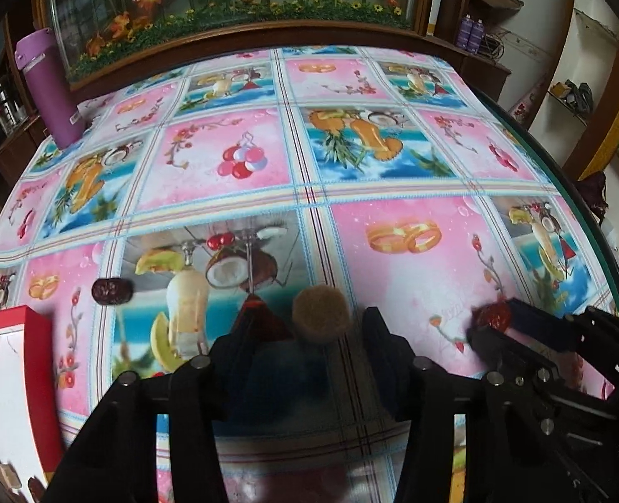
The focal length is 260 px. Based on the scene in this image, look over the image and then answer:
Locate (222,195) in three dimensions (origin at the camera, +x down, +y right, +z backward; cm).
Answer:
(-4.0, -6.1, -17.0)

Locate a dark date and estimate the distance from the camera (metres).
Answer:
[112, 291], 0.115 metres

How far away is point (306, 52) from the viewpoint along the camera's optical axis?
12.73 inches

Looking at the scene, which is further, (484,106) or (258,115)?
(484,106)

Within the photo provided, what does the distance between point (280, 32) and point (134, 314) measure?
3.694 feet

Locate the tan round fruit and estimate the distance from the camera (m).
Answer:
[321, 315], 0.102 m

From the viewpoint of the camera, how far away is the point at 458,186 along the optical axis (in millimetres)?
186

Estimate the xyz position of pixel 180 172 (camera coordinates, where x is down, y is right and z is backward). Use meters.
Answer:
(-0.064, -0.106, -0.184)

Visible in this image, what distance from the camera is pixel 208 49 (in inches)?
29.03

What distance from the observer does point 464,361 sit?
114 millimetres

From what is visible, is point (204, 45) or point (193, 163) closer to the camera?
point (193, 163)

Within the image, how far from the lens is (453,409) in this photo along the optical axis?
5.2 centimetres

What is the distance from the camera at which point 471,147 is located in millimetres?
225

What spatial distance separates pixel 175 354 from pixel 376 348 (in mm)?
99

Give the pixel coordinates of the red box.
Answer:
(41,351)

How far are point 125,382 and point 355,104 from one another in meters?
0.305

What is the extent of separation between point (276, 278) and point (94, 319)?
0.412 feet

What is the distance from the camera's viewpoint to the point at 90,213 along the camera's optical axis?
0.533 ft

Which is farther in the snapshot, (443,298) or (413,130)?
(413,130)

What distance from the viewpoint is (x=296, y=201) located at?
0.547 ft
